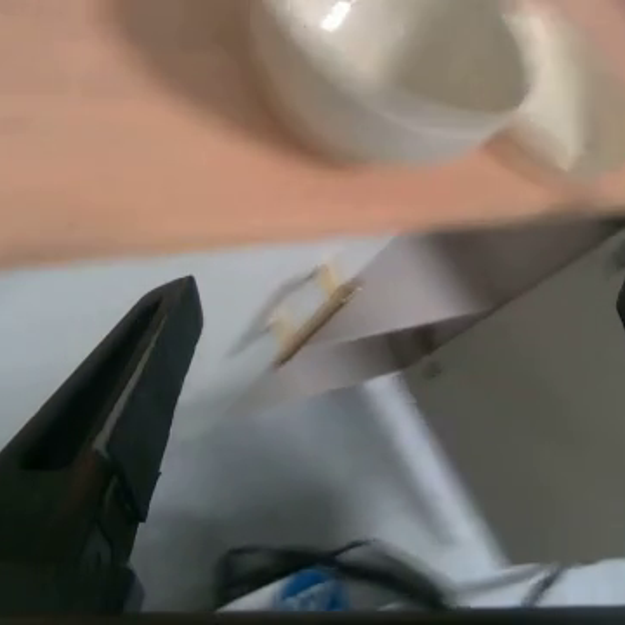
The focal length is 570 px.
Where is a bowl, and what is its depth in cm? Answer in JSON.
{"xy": [398, 77], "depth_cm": 31.4}
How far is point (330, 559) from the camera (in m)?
0.743
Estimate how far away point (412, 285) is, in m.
0.761
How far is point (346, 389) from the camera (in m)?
1.093
